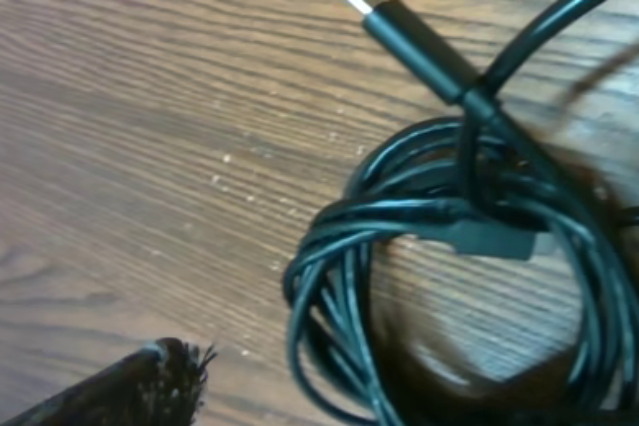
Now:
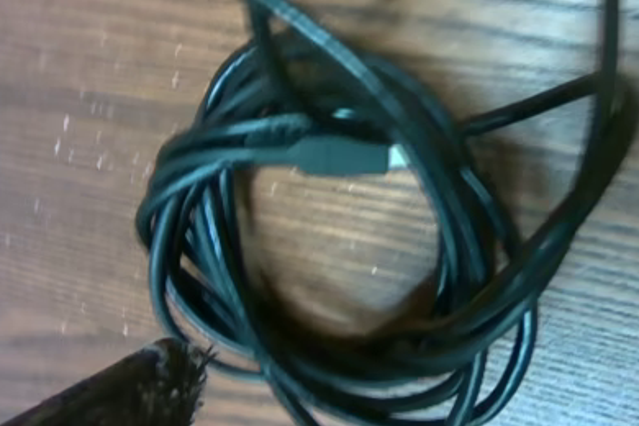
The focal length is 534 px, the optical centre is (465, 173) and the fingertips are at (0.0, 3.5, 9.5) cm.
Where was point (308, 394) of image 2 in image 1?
out of view
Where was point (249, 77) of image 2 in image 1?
[416, 157]
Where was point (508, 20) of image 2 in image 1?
out of view
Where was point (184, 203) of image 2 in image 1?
[327, 264]
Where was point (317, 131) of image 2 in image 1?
[475, 215]
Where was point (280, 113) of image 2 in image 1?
[445, 196]
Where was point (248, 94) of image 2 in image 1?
[414, 173]
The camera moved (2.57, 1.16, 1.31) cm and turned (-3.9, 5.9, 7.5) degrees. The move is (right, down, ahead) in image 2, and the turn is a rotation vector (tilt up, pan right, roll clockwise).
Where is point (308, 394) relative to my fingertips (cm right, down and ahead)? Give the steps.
Match in image 1: out of view, so can't triangulate
Depth by eye: about 15.8 cm
Right of the camera = (x - centre x) * depth / focal length = (308 - 465) * 15.8 / 534 = -4.6 cm
Down from the camera = (y - centre y) * depth / focal length = (394 - 173) * 15.8 / 534 = 6.5 cm
From the fingertips = (right, down, depth) - fingertips = (-4.6, 6.5, 15.8) - (0.0, 3.5, 9.5) = (-4.6, 3.0, 6.3) cm
Is that point where the fingertips would close? no
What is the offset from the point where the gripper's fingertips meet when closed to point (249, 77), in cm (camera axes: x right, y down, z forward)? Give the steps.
Match in image 1: (416, 157)
Lens distortion: small
Corrected for the turn = (416, 157) rotated by (3.9, -5.9, -7.5) degrees = (356, 130)
Parallax in x = 356 - 249 = 107 px
Pixels from centre = 356 - 465 = -109 px
Depth = (focal length * move right - pixels from centre * move ahead) / parallax = (534 * 2.57 - (-109) * 1.31) / 107 = (1372.38 - (-142.79)) / 107 = 1515.17 / 107 = 14.2 cm
Right of the camera = (x - centre x) * depth / focal length = (249 - 465) * 14.2 / 534 = -5.7 cm
Down from the camera = (y - centre y) * depth / focal length = (77 - 173) * 14.2 / 534 = -2.6 cm
From the fingertips = (right, down, depth) - fingertips = (-5.7, -2.6, 14.2) - (0.0, 3.5, 9.5) = (-5.7, -6.1, 4.7) cm
Is that point where the fingertips would close? no
